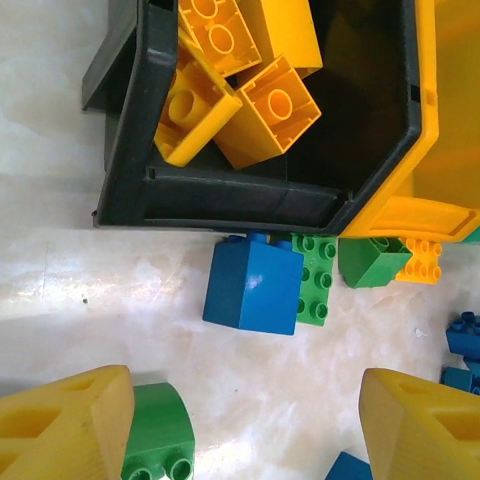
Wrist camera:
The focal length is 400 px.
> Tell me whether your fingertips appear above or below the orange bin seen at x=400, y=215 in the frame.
Below.
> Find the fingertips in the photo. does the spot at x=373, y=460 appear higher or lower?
Lower.
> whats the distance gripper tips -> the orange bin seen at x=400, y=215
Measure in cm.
15.7 cm.
